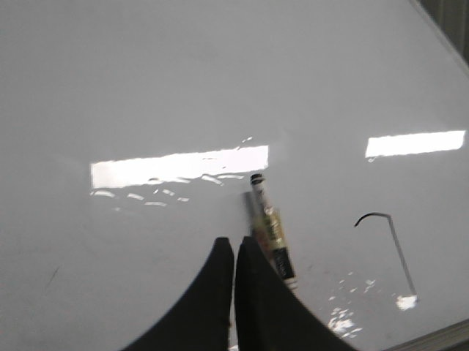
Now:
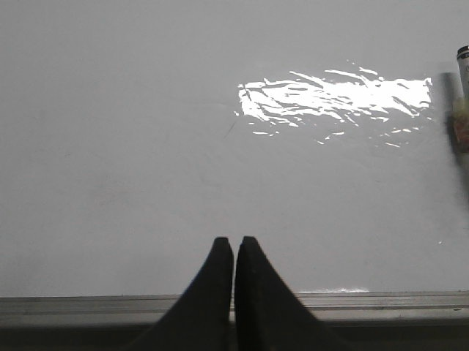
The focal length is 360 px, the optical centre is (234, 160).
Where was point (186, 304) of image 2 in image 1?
on the gripper
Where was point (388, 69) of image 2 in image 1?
[202, 194]
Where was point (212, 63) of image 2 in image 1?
[31, 208]
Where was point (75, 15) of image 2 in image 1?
out of view
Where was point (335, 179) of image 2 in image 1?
[162, 308]
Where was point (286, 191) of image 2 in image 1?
[115, 333]
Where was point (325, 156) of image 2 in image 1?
[152, 287]
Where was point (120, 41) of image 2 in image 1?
out of view
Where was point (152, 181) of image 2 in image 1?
out of view
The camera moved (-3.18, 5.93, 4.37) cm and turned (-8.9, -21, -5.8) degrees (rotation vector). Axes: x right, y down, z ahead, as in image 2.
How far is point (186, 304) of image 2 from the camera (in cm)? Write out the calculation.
In image 1: it moves with the camera, so can't triangulate
Depth ≈ 7.5 cm
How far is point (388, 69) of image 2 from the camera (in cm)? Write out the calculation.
In image 1: (202, 194)
Lens distortion: small
Without the rotation = (202, 194) rotated by (8.9, 21, 5.8) degrees = (336, 141)
Shift in y = 141 - 69 = 72 px
Pixels from centre = 141 - 160 = -19 px
Depth = (focal length * move down - pixels from centre * move ahead) / shift = (360 * 5.93 - (-19) * 4.37) / 72 = (2134.8 - (-83.03)) / 72 = 2217.83 / 72 = 30.8 cm
